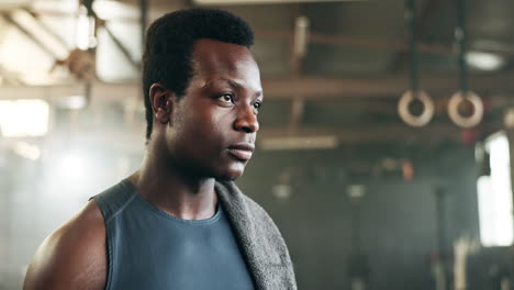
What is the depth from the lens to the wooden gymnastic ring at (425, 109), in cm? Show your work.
Edge pixels: (397, 108), (434, 108)
Actual size across the view ~ 25.1 cm
Apparent size = 434 - 397 = 37 px
Focal length ~ 530 px
Depth = focal length * actual size / apparent size = 530 * 25.1 / 37 = 359.5 cm
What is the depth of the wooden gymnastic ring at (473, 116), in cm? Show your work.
Edge pixels: (468, 91), (468, 128)
Actual size across the view ~ 24.4 cm
Apparent size = 128 - 91 = 37 px
Depth = focal length * actual size / apparent size = 530 * 24.4 / 37 = 349.5 cm
